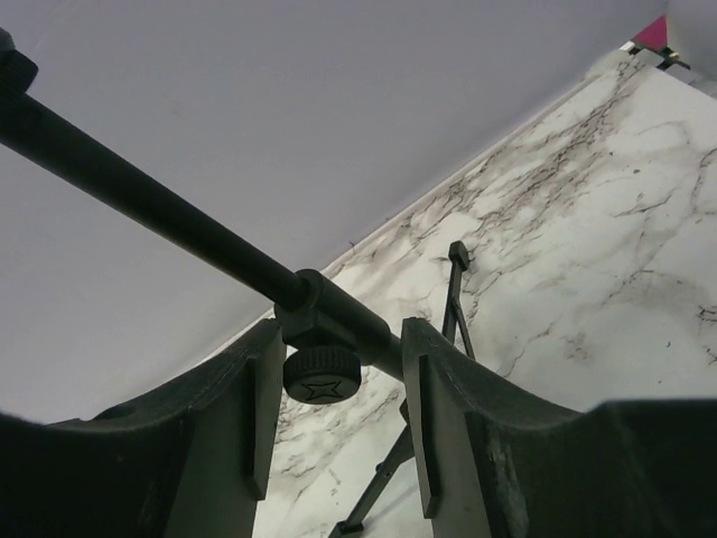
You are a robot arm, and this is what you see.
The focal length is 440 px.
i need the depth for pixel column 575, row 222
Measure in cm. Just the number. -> 26
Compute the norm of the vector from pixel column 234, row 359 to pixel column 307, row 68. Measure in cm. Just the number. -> 22
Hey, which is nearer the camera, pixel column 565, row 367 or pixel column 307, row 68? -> pixel column 565, row 367
